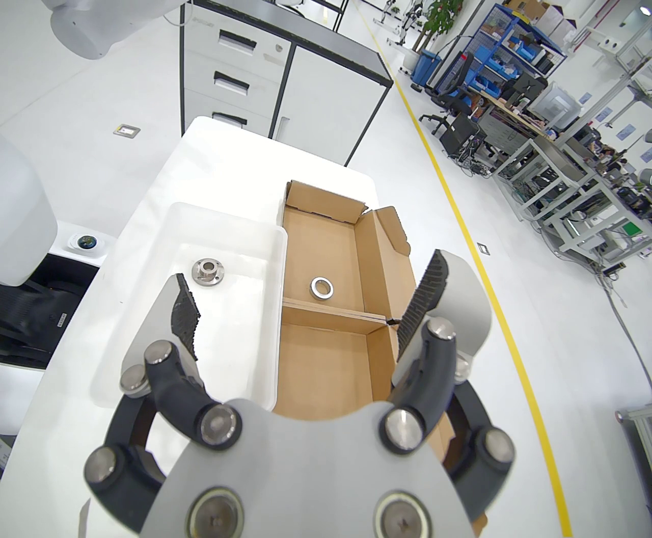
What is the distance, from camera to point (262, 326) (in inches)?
16.95

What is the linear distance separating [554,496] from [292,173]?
211.2 centimetres

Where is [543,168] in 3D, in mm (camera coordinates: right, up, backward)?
(3471, 1364, -3412)

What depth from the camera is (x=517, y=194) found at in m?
3.386

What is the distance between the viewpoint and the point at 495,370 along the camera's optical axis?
1.487 meters

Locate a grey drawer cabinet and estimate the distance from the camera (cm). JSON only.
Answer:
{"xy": [239, 76], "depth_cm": 91.1}

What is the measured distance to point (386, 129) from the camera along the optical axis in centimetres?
305.9

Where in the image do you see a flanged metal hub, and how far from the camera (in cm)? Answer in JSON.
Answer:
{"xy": [209, 270], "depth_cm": 44.4}

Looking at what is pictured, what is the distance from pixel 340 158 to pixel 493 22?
540.1cm

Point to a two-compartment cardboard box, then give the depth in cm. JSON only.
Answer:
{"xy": [326, 357], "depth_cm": 44.7}

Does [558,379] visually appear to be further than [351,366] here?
Yes

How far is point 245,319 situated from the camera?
1.416ft

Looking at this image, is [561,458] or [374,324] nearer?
[374,324]

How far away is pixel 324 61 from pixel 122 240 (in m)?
0.878

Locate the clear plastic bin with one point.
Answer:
[276,326]

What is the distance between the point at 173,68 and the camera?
7.006 ft

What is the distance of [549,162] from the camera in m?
2.844

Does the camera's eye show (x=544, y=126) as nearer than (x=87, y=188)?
No

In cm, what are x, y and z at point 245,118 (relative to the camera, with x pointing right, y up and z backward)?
(-28.6, 59.7, -102.6)

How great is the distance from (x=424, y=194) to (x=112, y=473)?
2.725 m

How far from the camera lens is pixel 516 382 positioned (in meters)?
1.489
